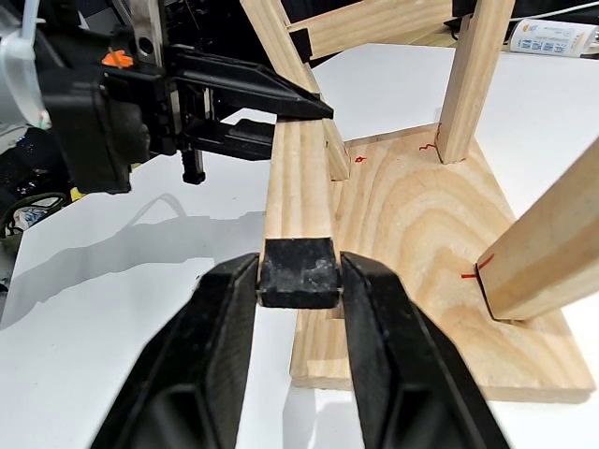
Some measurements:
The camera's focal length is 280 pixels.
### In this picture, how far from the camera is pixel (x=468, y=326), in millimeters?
146 mm

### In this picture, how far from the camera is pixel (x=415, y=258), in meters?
0.181 m

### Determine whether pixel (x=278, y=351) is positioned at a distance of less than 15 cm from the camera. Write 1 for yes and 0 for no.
0

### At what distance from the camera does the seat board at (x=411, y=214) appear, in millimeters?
204 mm

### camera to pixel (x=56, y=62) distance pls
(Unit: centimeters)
14.4 cm

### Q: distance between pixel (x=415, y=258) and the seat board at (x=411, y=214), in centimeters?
3.9 cm

